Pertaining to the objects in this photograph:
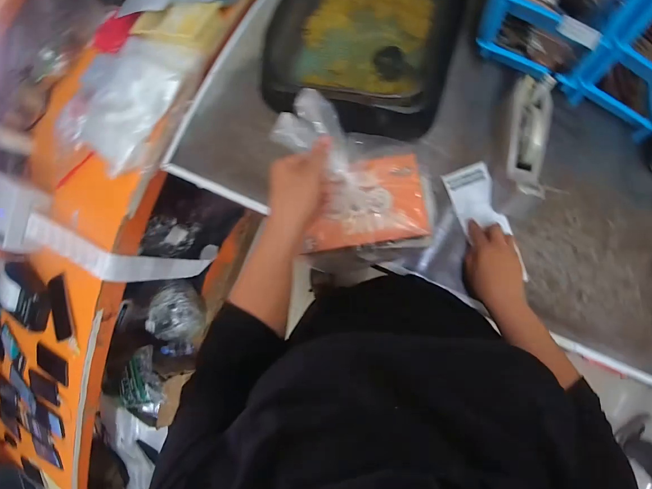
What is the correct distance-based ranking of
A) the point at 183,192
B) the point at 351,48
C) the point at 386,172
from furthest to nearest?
1. the point at 183,192
2. the point at 351,48
3. the point at 386,172

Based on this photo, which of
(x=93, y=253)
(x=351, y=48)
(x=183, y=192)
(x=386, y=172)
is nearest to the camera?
(x=386, y=172)

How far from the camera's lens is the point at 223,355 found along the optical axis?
351mm

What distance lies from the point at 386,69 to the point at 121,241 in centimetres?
64.5

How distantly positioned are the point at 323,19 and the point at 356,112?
212mm

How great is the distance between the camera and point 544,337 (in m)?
0.377

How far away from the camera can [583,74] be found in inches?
17.02

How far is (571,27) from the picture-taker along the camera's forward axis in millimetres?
331

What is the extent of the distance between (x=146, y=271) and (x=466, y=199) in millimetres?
743

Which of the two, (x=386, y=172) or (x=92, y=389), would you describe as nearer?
(x=386, y=172)

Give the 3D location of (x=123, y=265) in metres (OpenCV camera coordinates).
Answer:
(-0.465, 0.050, 0.701)

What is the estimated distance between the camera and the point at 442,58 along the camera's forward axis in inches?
21.47

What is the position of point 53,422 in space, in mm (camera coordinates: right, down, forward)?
(-767, 504, 653)

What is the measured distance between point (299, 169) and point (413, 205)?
0.516 feet

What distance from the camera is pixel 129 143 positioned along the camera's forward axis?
629 millimetres

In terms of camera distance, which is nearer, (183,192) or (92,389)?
(92,389)

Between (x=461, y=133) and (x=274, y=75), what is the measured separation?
1.117ft

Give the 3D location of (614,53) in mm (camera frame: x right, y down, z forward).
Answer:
(452, -296, 338)

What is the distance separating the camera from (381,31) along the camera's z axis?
54.4cm

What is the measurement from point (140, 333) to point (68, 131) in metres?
0.840

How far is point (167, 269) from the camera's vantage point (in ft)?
2.950

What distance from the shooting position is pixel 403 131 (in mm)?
537

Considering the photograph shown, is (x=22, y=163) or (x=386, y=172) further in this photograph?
(x=22, y=163)
